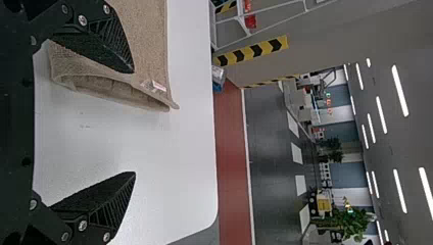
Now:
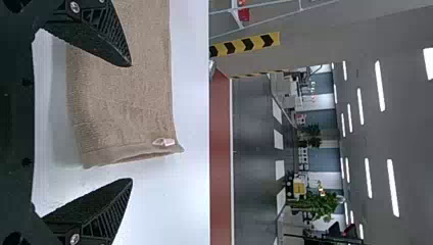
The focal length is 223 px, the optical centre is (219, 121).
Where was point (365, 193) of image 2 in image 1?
[398, 208]
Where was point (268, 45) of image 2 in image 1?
[276, 49]
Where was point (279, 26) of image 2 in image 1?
[285, 29]
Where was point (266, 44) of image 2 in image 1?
[274, 48]
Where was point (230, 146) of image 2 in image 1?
[246, 160]
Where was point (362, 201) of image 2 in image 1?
[396, 217]
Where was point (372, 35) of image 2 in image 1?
[383, 30]
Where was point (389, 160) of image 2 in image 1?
[421, 169]
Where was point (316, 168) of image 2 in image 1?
[340, 185]
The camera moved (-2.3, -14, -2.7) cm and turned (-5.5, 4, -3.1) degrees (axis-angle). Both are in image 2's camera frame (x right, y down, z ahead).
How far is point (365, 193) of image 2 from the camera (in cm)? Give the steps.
In image 1: (398, 208)
Lens distortion: small
Without the rotation = (398, 208) rotated by (5.5, -4, 3.1) degrees = (365, 189)
Parallax in y = 189 - 193 = -4 px, too small to triangulate
Estimated depth ≈ 801.5 cm
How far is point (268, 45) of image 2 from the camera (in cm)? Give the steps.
In image 1: (276, 49)
Lens distortion: small
Without the rotation = (276, 49) rotated by (5.5, -4, 3.1) degrees = (266, 29)
Parallax in y = 29 - 45 = -16 px
Pixels from centre = 29 - 121 = -92 px
Depth = (focal length * move down - pixels from centre * move ahead) / parallax = (223 * (-14) - (-92) * (-2.7)) / (-16) = (-3122 - 248.4) / (-16) = -3370.4 / (-16) = 210.7 cm
